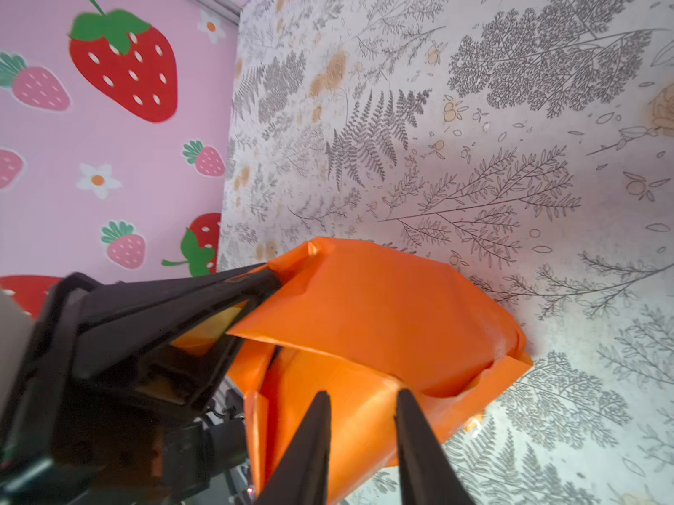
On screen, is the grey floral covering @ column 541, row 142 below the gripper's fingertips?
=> no
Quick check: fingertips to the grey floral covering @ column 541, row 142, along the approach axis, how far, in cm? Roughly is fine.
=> about 15 cm
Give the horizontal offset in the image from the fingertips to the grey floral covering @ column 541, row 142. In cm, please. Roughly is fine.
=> 12 cm to the right
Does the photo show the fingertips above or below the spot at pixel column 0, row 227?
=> below
